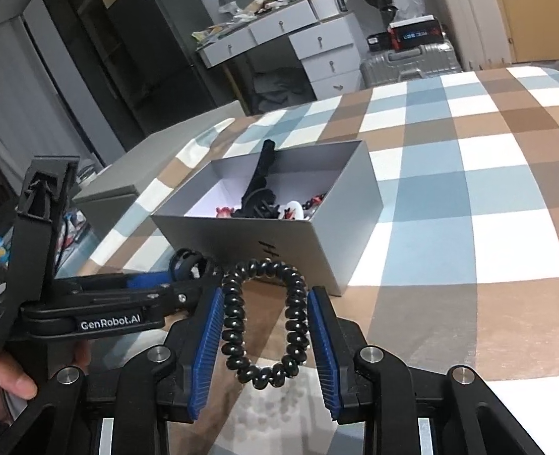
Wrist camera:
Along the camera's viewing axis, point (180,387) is 0.07 m out.
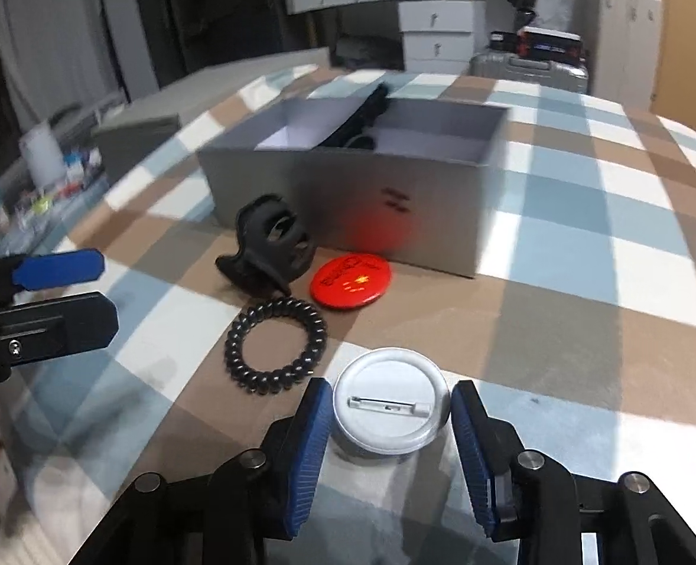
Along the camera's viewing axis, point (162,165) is 0.39 m out.
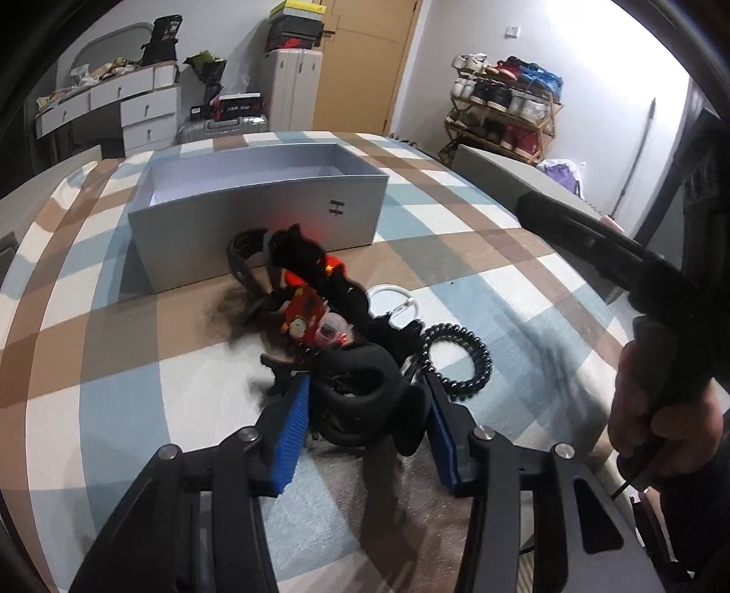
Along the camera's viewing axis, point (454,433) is 0.08 m out.
